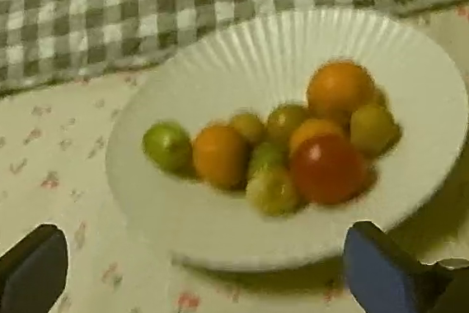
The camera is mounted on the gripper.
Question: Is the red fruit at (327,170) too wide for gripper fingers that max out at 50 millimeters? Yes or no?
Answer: no

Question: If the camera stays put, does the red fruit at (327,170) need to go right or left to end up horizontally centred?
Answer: left

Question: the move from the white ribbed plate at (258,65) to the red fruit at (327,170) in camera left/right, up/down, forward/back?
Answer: 26 millimeters to the right, then 56 millimeters down, then 116 millimeters back

